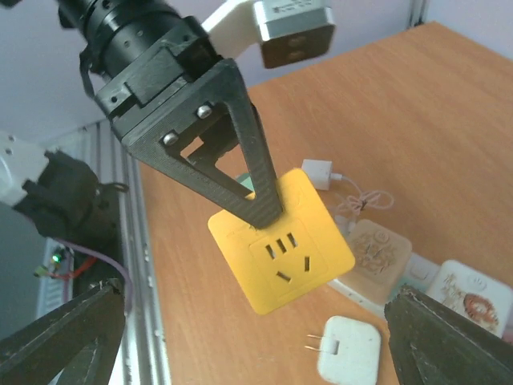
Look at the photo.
Distance from the jaw tips to the plug near (280, 261) along the approach axis, in millimetres?
Answer:
Approx. 58 millimeters.
You're trying to reach the plug near (280, 261). Move left or right?
Answer:
Right.
